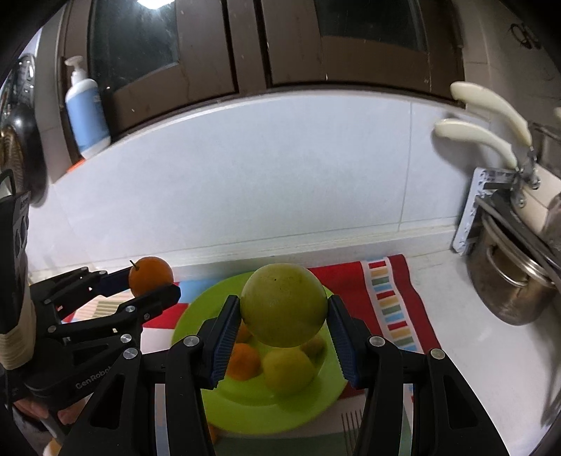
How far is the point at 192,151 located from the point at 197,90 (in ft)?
0.345

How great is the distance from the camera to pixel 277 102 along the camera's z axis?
0.199 m

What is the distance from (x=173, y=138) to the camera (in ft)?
0.694

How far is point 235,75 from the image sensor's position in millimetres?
227

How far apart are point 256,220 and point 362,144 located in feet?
0.551

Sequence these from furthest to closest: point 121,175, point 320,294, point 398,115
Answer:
1. point 121,175
2. point 398,115
3. point 320,294

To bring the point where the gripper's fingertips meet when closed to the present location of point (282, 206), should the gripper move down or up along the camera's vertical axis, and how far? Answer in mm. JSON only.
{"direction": "up", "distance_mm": 81}

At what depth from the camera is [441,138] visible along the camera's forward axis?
218mm

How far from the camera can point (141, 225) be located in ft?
0.915

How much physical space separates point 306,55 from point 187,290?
38.5cm

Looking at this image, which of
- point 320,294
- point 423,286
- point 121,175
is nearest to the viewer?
point 320,294

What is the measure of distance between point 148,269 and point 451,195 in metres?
0.414

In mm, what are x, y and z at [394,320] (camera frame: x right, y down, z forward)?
(140, 101, 236)

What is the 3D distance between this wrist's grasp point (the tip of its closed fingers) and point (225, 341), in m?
0.054

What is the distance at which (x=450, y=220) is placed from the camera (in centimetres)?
30.0

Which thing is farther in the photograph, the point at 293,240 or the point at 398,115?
the point at 293,240

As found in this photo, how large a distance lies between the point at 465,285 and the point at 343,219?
234 millimetres

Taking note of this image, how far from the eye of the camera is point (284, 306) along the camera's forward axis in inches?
3.68

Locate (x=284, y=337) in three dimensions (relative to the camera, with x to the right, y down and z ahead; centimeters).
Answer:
(0.1, 4.6, 9.5)

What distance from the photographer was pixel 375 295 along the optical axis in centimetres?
27.0

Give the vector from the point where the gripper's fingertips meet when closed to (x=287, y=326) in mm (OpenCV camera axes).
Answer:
(1, 3, -36)

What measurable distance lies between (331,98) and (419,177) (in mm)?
167

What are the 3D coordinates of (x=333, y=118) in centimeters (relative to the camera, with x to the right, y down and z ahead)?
(5.6, -13.9, 21.2)

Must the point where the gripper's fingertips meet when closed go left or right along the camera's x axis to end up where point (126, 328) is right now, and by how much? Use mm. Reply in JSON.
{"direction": "left", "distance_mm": 97}

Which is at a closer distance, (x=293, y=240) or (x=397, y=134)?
(x=397, y=134)

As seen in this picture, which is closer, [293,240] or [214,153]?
[214,153]

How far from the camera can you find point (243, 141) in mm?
224
